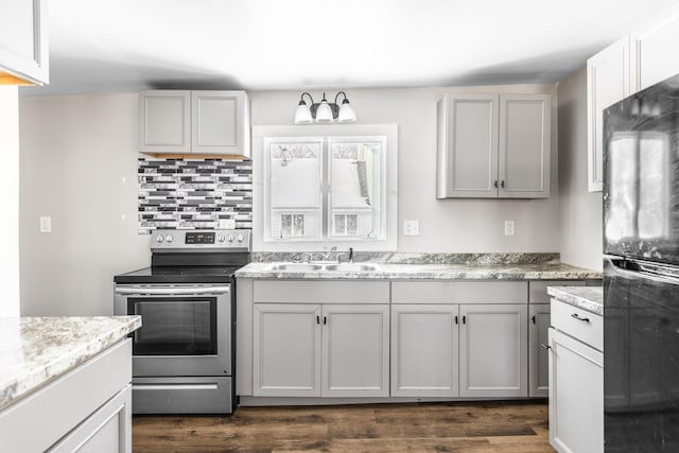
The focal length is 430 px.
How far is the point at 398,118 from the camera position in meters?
3.27

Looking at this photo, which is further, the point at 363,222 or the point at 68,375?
the point at 363,222

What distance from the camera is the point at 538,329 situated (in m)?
2.71

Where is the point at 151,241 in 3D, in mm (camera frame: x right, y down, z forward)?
(-1429, 113, 3264)

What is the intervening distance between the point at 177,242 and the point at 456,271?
6.71 feet

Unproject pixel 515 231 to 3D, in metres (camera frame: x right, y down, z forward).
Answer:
(1.33, 0.04, 3.26)

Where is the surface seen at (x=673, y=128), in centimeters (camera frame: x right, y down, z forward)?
(94, -27, 121)

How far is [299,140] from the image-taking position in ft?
10.7

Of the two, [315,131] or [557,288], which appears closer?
[557,288]

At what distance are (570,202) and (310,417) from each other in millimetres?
2322

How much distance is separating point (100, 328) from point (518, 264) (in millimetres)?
2816

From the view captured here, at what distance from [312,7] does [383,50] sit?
657 millimetres

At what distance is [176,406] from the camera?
2.65 m

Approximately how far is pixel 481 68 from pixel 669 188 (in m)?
1.91

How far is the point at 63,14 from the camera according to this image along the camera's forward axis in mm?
2111

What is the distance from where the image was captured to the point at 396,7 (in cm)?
206

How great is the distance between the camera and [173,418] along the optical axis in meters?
2.65

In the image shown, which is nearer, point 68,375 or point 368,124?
point 68,375

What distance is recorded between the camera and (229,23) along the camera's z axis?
2221 mm

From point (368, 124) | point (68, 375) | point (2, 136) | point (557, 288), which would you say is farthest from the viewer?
point (368, 124)

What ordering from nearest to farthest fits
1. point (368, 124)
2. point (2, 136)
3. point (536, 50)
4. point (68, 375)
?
point (68, 375)
point (2, 136)
point (536, 50)
point (368, 124)

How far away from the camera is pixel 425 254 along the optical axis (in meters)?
3.27

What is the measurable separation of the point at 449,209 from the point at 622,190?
71.9 inches
